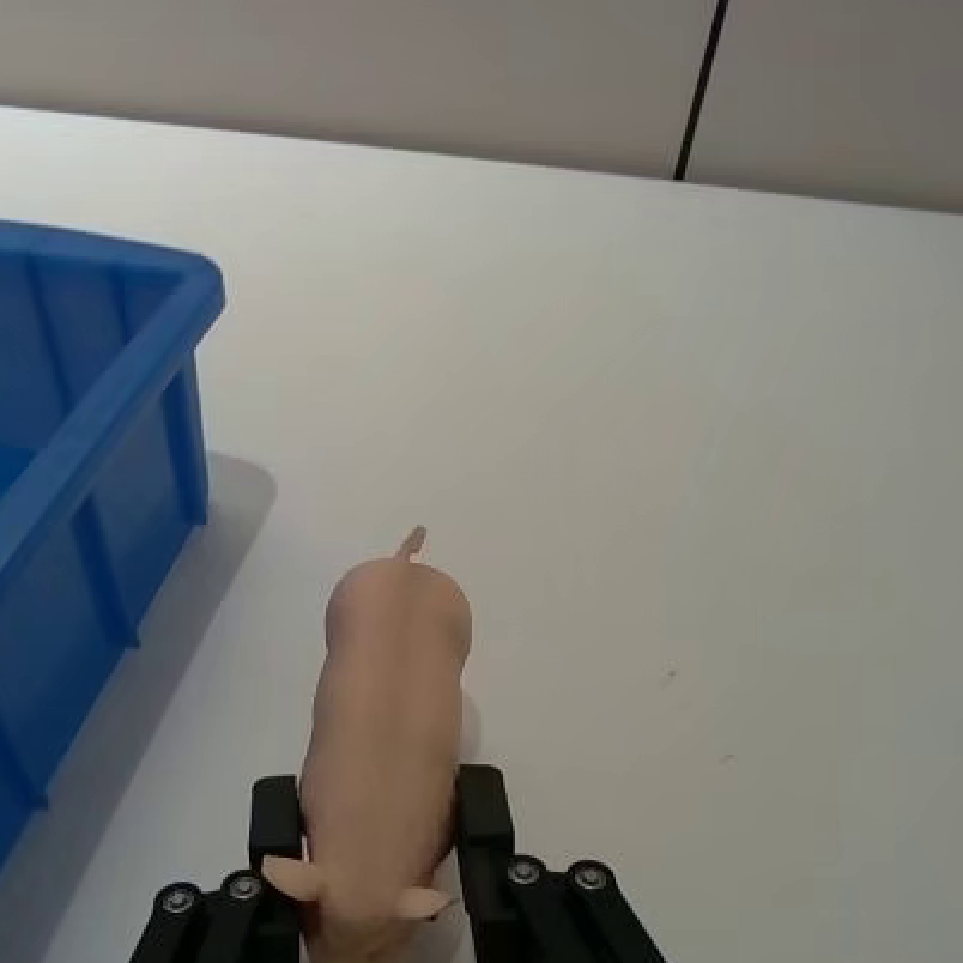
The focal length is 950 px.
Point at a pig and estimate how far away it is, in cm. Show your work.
Location: (389, 683)
Edge pixels: (304, 758), (455, 771)
Apparent span = √((455 − 304)² + (771 − 758)²) = 152 px
Actual span ≈ 2.7 cm
Depth = focal length × actual span / apparent span = 950 × 2.7 / 152 = 16.9 cm
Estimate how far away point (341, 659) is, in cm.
17.5
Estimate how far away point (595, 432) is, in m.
0.305
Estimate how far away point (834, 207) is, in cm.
41.3
